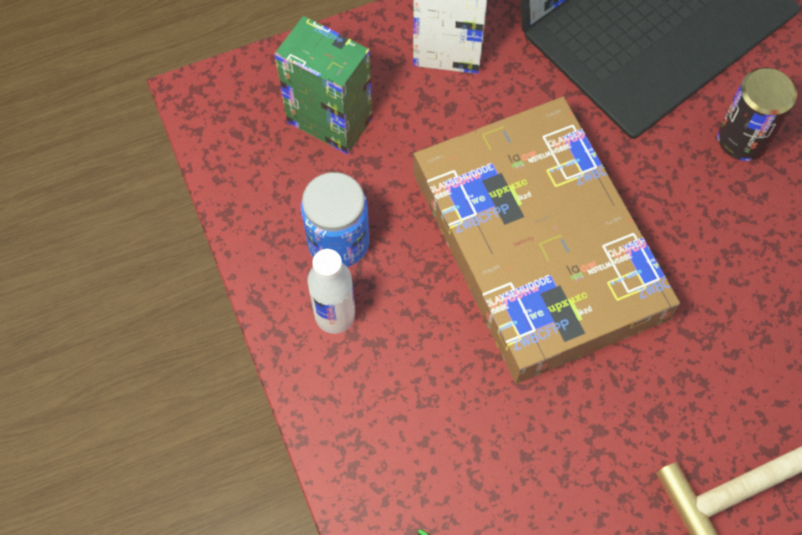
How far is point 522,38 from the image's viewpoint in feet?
5.096

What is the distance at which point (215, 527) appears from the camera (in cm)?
221.3

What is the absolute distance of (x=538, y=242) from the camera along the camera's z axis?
4.501 ft

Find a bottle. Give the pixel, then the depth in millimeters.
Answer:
[332, 292], 1279 millimeters

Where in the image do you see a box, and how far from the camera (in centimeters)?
(325, 84), 135.1 centimeters

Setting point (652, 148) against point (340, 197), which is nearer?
point (340, 197)

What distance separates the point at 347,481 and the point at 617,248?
0.416 m

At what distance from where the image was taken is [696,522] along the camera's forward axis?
1.271m

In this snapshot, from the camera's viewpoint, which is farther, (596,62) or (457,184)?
(596,62)

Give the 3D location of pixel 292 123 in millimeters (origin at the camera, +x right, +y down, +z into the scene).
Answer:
(-140, -186, 1494)

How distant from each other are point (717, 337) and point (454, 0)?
51.2 cm

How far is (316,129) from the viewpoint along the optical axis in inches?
57.88

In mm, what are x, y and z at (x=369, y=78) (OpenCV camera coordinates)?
(-38, -231, 1411)

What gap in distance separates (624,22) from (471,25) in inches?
9.49

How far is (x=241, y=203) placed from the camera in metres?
1.456

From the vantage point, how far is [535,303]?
134.1 cm

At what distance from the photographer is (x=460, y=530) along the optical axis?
129.3 cm

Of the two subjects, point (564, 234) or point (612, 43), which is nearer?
point (564, 234)

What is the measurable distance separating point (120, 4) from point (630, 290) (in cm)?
175.2
